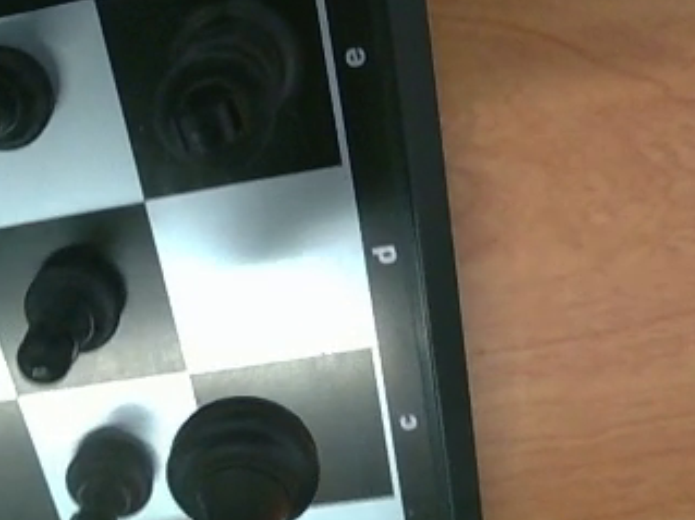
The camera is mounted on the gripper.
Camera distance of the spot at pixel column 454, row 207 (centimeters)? 15.5
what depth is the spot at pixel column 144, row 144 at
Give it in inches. 5.1
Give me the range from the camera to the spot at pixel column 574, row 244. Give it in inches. 6.3
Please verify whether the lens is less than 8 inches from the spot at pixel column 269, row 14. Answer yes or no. Yes.
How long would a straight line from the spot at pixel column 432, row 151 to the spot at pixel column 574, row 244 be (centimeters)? 3.9
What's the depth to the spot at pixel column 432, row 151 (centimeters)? 13.4
